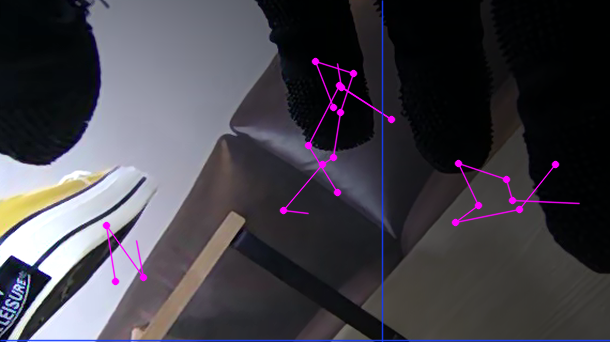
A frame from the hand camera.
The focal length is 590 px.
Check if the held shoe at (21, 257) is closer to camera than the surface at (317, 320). Yep
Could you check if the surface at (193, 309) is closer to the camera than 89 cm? Yep
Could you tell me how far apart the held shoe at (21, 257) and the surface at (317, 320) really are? 41.3 cm
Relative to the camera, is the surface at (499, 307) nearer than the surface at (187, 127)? Yep
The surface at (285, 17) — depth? 11.2 cm
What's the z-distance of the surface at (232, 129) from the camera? 57.7 cm
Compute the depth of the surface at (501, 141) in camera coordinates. 53.5 cm
